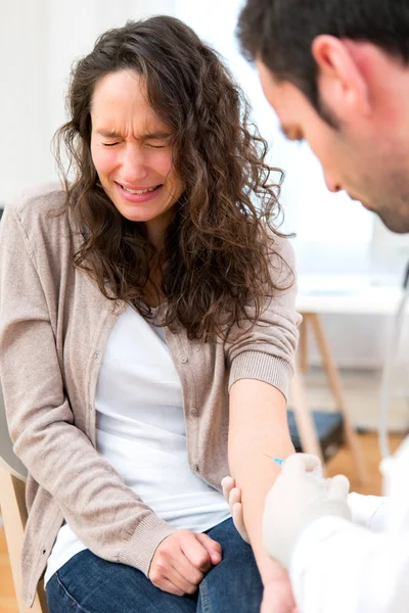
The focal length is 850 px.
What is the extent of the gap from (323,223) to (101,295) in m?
2.01

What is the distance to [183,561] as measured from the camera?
1123 mm

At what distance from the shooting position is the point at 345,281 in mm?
2971

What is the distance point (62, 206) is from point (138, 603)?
2.06 ft

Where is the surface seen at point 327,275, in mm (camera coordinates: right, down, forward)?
(462, -117, 3178)

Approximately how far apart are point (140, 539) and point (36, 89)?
99.1 inches

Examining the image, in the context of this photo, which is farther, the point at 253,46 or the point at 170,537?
the point at 170,537

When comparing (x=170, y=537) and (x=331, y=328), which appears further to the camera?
(x=331, y=328)

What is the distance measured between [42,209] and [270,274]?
384 mm

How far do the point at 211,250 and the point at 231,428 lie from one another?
285 millimetres

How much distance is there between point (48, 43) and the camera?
3.29 meters

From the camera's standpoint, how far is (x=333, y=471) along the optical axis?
9.78ft

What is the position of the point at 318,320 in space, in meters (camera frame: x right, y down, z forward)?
(0.38, 0.05, 2.83)

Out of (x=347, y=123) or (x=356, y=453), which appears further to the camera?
(x=356, y=453)

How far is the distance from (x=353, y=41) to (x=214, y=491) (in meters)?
0.78

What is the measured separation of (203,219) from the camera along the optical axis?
1.33 metres

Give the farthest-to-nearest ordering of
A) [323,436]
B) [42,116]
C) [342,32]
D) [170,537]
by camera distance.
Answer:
[42,116] → [323,436] → [170,537] → [342,32]

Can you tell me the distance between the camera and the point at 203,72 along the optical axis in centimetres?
130

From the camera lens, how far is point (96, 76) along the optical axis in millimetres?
1302

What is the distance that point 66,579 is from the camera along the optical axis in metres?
1.17

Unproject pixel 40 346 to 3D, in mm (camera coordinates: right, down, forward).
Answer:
(-252, 62, 1300)

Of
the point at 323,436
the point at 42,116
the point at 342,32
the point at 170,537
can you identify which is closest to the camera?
the point at 342,32

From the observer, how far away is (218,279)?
1371 millimetres
